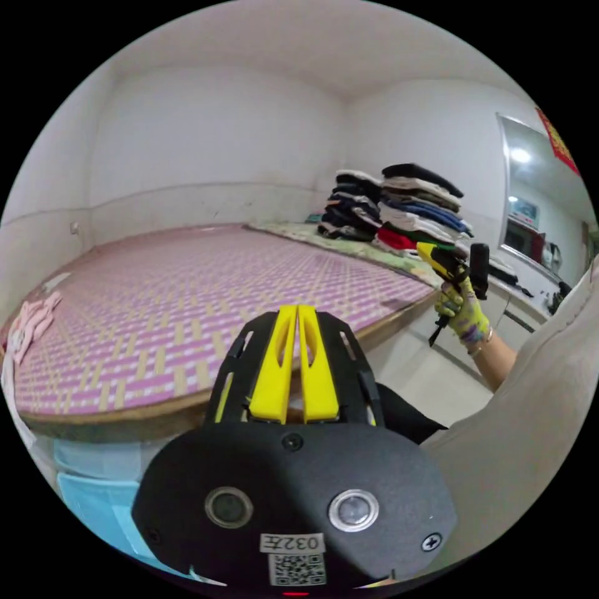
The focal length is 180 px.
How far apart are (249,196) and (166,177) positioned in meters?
0.963

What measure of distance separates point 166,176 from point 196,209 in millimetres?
526

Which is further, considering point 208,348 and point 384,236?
point 384,236

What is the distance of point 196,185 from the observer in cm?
139.1

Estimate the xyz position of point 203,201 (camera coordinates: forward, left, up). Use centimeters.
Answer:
(150.6, 102.6, 110.5)

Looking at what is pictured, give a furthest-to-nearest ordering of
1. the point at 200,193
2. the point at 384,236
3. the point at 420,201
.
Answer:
the point at 200,193, the point at 384,236, the point at 420,201

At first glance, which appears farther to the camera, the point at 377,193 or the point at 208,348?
the point at 377,193

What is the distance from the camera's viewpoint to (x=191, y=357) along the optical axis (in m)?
0.183

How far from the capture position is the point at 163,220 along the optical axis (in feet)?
4.679

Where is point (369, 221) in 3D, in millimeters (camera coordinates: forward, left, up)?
(900, -395, 481)

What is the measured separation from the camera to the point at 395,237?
0.648 meters

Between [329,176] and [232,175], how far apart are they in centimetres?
115.8

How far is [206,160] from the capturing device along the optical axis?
128.6 cm

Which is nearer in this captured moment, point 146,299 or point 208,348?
point 208,348

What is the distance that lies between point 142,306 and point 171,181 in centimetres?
191.4

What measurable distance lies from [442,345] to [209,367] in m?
1.682

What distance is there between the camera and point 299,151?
155.5cm

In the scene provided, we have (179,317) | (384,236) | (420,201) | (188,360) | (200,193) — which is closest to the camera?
(188,360)

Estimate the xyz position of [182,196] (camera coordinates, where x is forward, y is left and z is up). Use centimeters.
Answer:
(139.0, 124.2, 114.3)

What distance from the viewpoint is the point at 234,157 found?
1.374 meters

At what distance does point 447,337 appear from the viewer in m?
1.150

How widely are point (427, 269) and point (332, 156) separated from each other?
6.766ft

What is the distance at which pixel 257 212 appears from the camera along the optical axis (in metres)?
1.771
